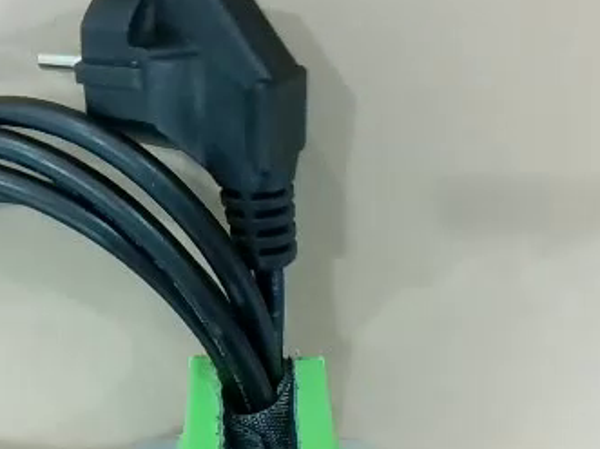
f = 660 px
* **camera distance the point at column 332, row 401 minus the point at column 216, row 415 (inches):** 2.3
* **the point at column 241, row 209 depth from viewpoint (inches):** 5.2
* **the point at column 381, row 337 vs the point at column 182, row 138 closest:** point at column 182, row 138
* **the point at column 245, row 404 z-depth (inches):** 5.3
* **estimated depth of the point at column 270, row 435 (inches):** 5.4
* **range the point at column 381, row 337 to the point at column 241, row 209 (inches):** 2.5
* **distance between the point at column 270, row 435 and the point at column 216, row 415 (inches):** 0.8
